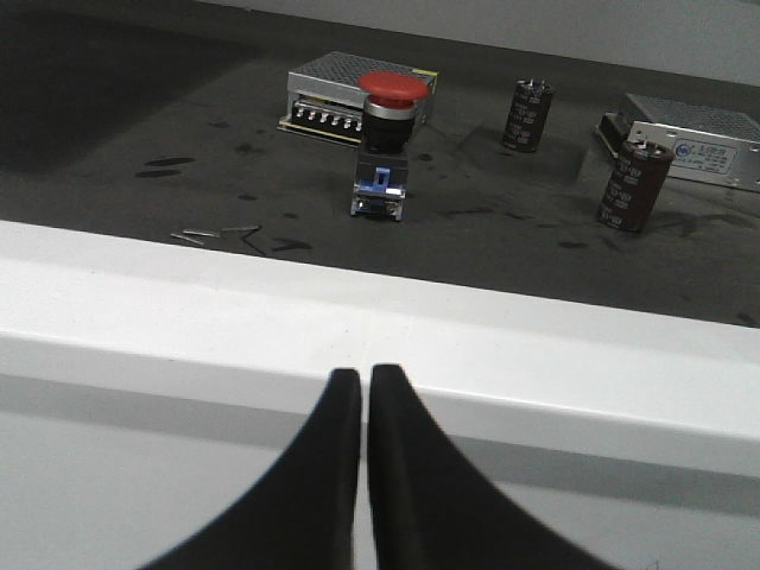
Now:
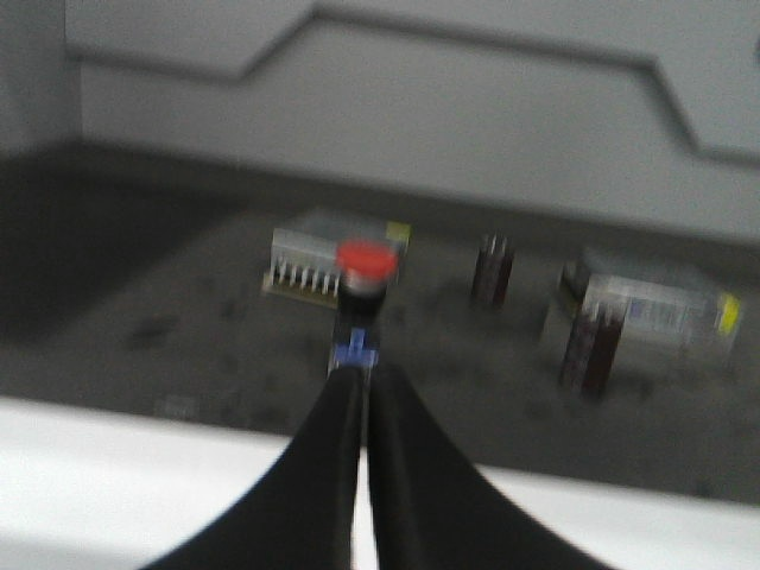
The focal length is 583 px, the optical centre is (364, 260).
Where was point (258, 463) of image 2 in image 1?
[277, 273]
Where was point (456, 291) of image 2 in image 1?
[487, 135]
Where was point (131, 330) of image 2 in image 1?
[143, 167]
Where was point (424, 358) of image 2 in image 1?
[452, 196]
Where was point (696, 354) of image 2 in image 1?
[745, 194]
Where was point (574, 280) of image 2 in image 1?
[616, 122]
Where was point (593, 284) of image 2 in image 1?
[637, 126]
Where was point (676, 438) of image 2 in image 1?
[720, 271]
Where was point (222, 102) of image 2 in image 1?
out of view
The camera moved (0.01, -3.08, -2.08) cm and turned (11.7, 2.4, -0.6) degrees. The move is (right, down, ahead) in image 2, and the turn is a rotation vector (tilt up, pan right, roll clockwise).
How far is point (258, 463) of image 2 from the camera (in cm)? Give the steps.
In image 1: (277, 273)
Lens distortion: small
Without the rotation = (277, 273) rotated by (-11.7, -2.4, 0.6) degrees = (248, 394)
Shift in y = 394 − 463 = -69 px
Pixels from centre = 394 − 260 = 134 px
Depth = (focal length × move down − pixels from centre × move ahead) ÷ shift = (583 × (-3.08) − 134 × (-2.08)) ÷ (-69) = (-1795.64 − (-278.72)) ÷ (-69) = -1516.92 ÷ (-69) = 22.0 cm
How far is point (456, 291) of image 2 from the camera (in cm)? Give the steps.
In image 1: (487, 135)
Lens distortion: small
Without the rotation = (487, 135) rotated by (-11.7, -2.4, 0.6) degrees = (460, 258)
Shift in y = 258 − 291 = -33 px
Pixels from centre = 258 − 260 = -2 px
Depth = (focal length × move down − pixels from centre × move ahead) ÷ shift = (583 × (-3.08) − (-2) × (-2.08)) ÷ (-33) = (-1795.64 − 4.16) ÷ (-33) = -1799.8 ÷ (-33) = 54.5 cm
